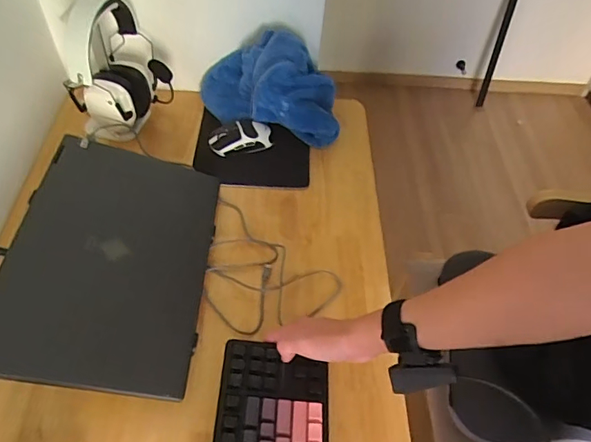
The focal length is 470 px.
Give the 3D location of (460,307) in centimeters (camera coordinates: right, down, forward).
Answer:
(15.0, 7.9, 42.7)

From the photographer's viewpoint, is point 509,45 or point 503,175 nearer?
point 503,175

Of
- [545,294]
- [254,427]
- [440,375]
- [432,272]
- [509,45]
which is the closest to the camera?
[545,294]

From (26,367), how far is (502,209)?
6.036 feet

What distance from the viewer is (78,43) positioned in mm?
740

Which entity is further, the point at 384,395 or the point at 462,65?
the point at 462,65

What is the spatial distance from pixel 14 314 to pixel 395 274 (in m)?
0.78

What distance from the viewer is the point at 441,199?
2007 millimetres

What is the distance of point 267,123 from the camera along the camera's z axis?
0.87 meters

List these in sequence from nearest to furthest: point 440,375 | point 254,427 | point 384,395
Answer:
point 440,375 → point 254,427 → point 384,395

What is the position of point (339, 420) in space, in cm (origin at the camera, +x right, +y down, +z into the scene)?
(5.4, 24.6, 57.9)

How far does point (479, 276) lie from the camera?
1.378ft

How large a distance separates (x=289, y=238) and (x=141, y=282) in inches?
9.21

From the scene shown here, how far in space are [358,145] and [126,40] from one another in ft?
1.49

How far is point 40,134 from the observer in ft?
2.83

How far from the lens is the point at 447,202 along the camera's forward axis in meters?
2.01

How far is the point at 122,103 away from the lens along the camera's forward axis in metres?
0.79

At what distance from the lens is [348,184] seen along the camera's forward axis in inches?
32.50

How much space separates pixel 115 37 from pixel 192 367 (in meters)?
0.58

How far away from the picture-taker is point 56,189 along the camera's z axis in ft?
2.20

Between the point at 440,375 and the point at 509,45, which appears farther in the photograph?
the point at 509,45

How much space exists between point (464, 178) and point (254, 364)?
1750 millimetres

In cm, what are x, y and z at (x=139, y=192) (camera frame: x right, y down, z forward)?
(-22.9, -4.3, 69.6)
